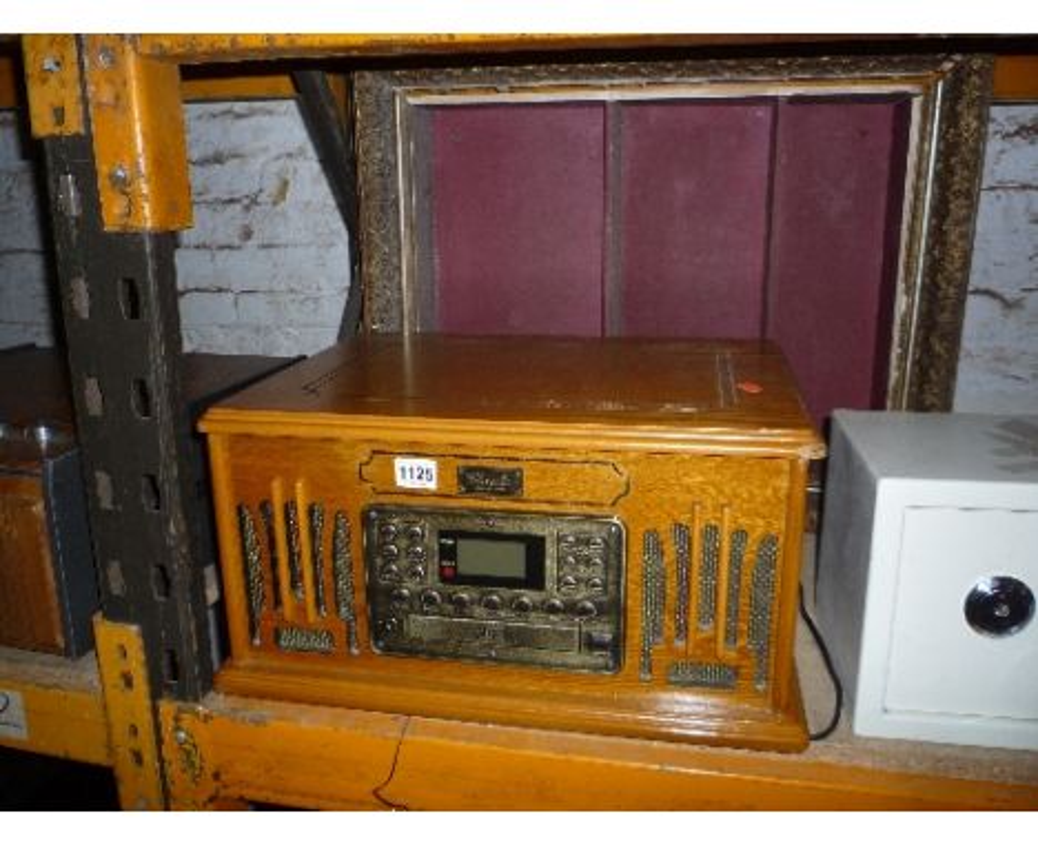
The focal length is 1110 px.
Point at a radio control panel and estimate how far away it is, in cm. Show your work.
Location: (495, 586)
Edges: (367, 570), (622, 601)
Span in pixels = √((622 - 367)² + (601 - 570)²) = 257 px
True span ≈ 20.0 cm
Depth = focal length × true span / span in pixels = 1110 × 20.0 / 257 = 86.4 cm
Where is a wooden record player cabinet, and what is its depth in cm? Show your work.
Location: (566, 464)
Edges: (216, 504), (797, 548)
Span in pixels = √((797 - 216)² + (548 - 504)²) = 583 px
True span ≈ 45.0 cm
Depth = focal length × true span / span in pixels = 1110 × 45.0 / 583 = 85.7 cm
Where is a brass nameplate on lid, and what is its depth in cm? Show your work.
Location: (491, 482)
Edges: (458, 480), (522, 484)
Span in pixels = √((522 - 458)² + (484 - 480)²) = 64 px
True span ≈ 4.9 cm
Depth = focal length × true span / span in pixels = 1110 × 4.9 / 64 = 85.0 cm
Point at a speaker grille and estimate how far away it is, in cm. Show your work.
Location: (298, 573)
Edges: (276, 480), (316, 650)
Span in pixels = √((316 - 276)² + (650 - 480)²) = 175 px
True span ≈ 14.2 cm
Depth = focal length × true span / span in pixels = 1110 × 14.2 / 175 = 90.1 cm
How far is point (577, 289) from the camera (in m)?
1.27
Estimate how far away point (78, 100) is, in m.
0.79
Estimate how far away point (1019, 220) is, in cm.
113.1
